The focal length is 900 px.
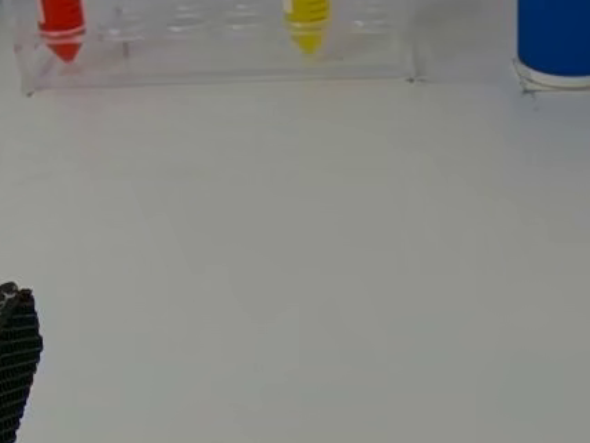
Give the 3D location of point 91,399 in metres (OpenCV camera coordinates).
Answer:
(-0.073, 0.064, 0.316)

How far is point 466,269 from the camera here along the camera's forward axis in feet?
1.24

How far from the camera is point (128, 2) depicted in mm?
690

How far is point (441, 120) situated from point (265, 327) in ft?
0.67

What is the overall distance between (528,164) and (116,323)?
22.3cm

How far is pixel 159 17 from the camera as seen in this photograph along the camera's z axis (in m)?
0.65

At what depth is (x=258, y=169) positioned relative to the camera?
46.0cm

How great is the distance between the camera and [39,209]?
1.431 feet

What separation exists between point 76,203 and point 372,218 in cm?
14.3

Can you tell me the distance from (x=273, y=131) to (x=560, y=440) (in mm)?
260

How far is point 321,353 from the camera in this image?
33.4 centimetres

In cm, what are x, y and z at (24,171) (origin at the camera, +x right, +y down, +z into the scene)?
(-13.9, -2.4, 47.1)

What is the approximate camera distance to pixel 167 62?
0.56 meters

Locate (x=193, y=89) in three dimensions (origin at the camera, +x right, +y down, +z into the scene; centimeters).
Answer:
(-6.1, -7.7, 55.4)

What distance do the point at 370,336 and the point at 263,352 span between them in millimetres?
41

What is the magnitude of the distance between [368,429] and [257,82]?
1.004 feet

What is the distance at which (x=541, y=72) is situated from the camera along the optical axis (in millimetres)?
531

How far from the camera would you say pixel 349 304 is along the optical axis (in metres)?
0.36
